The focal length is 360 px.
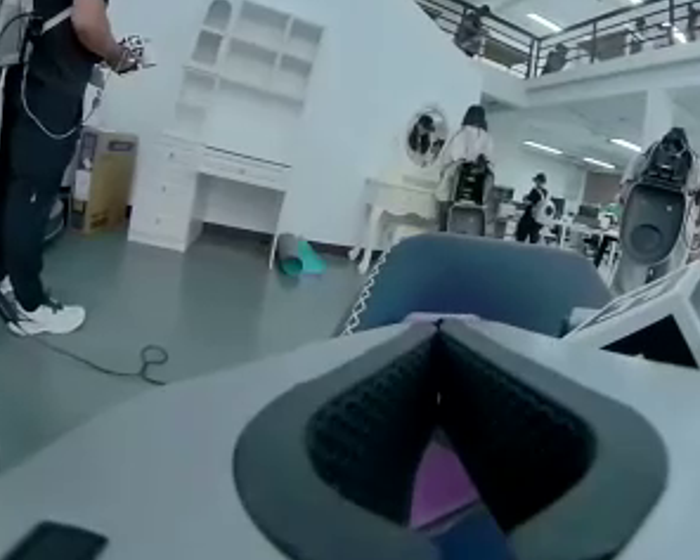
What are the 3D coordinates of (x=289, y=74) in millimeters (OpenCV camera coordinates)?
(-516, -1485, 2383)

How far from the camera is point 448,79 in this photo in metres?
2.749

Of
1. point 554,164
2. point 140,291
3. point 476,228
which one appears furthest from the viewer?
point 554,164

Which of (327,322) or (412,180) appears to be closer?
(327,322)

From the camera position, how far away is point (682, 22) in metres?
2.106

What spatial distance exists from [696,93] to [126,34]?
16.839 feet

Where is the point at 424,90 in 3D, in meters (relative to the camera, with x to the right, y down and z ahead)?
(0.610, -1.623, 2.731)

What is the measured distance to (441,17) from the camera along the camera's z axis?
3890 millimetres

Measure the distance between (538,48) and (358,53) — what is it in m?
3.881

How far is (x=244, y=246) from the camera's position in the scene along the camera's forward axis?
2732 millimetres

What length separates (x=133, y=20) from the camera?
203.5 centimetres

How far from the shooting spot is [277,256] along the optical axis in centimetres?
261.5

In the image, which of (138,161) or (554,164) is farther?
(554,164)

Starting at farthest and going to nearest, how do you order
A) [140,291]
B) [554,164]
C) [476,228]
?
1. [554,164]
2. [476,228]
3. [140,291]

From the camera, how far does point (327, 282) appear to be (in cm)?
244.9

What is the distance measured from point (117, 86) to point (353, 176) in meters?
1.931

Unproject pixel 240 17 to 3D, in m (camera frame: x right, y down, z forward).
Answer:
(-0.917, -1.820, 2.146)

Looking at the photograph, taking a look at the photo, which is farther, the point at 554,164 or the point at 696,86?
the point at 554,164

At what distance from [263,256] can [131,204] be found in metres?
1.100

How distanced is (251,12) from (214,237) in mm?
1715

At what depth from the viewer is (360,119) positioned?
267.8cm

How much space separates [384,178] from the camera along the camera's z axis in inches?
113.28

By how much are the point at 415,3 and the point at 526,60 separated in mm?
3301
